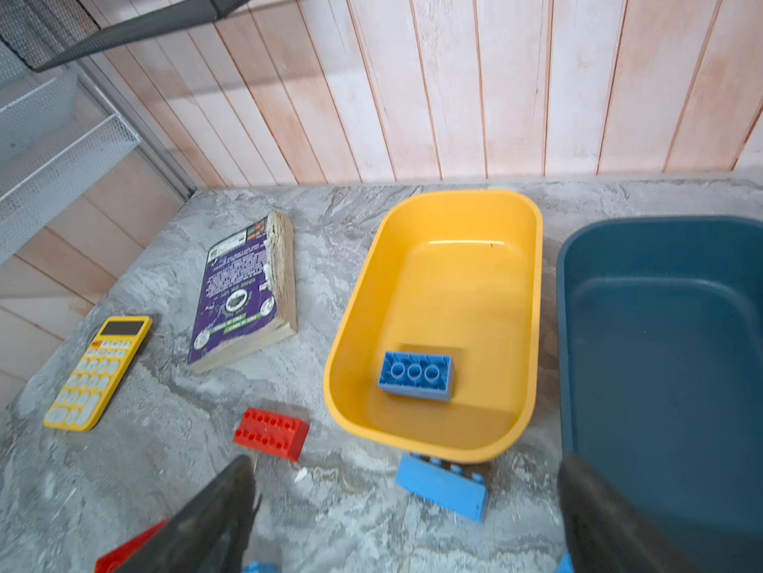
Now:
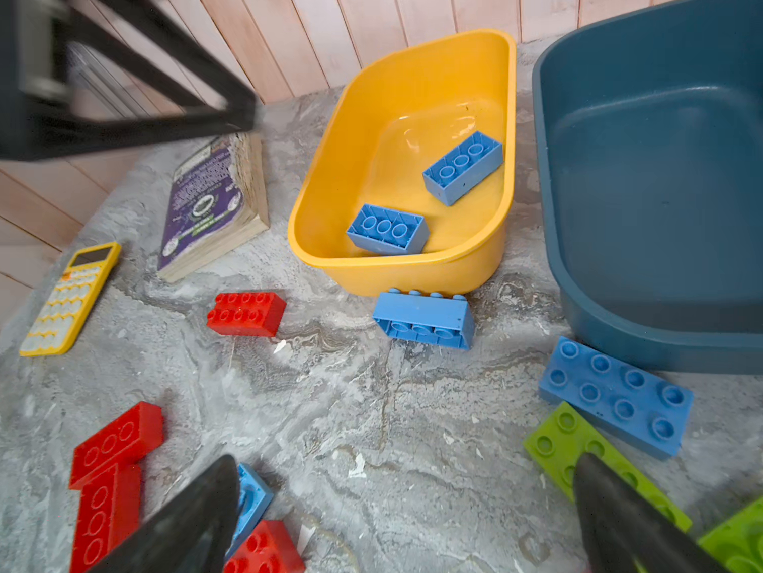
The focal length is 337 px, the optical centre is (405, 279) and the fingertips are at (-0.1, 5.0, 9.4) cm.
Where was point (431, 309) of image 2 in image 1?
[451, 489]
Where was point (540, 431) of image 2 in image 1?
out of view
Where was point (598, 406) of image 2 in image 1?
out of view
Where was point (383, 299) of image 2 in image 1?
[406, 463]
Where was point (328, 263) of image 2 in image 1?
[361, 433]
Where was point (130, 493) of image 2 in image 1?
out of view
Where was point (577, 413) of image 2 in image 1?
out of view
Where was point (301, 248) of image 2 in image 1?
[335, 407]
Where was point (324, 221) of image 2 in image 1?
[355, 360]
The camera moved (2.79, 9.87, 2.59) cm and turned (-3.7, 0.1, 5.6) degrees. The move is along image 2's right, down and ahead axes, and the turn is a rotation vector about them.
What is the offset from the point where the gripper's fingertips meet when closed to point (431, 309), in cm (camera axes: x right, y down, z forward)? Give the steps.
Same point in image 1: (451, 489)
Lens distortion: small, but non-square pixels can throw off triangulation
Depth by eye: about 21.7 cm
Right of the camera = (x - centre x) * depth / focal length = (431 - 405) * 21.7 / 337 = 1.7 cm
Down from the camera = (y - centre y) * depth / focal length = (309 - 279) * 21.7 / 337 = 1.9 cm
From the fingertips = (right, down, depth) - fingertips = (1.7, 1.9, 21.7) - (-0.1, 5.0, 9.4) = (1.8, -3.1, 12.3) cm
If I closed now, would that point be between the fingertips? no
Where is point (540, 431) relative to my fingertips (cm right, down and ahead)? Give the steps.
Same point in image 1: out of view, so can't triangulate
Depth by eye: about 17.4 cm
Right of the camera: about 7.0 cm
Down from the camera: about 7.4 cm
From the fingertips = (right, down, depth) - fingertips = (7.0, 7.4, 17.4) - (-0.1, 5.0, 9.4) = (7.1, 2.4, 8.0) cm
If I closed now, would that point be between the fingertips? no
